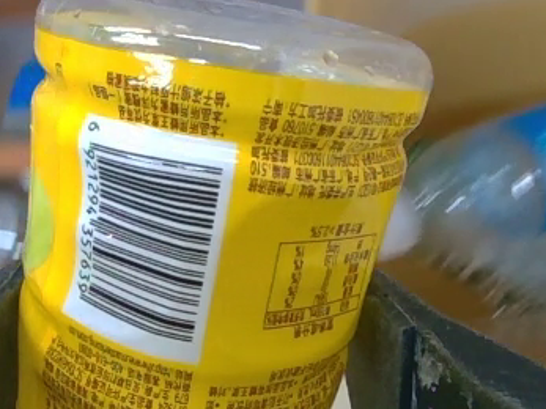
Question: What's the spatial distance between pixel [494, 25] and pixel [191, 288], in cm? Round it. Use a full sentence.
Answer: The estimated distance from pixel [191, 288] to pixel [494, 25] is 33 centimeters.

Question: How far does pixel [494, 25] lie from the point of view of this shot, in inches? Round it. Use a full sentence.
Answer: The depth of pixel [494, 25] is 15 inches.

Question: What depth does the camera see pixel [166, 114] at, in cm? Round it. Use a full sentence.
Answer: The camera sees pixel [166, 114] at a depth of 9 centimeters.

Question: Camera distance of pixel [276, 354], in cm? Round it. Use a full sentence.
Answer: The depth of pixel [276, 354] is 10 centimeters.

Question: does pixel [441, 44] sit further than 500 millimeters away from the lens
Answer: nope

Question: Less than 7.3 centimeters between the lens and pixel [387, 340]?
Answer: nope

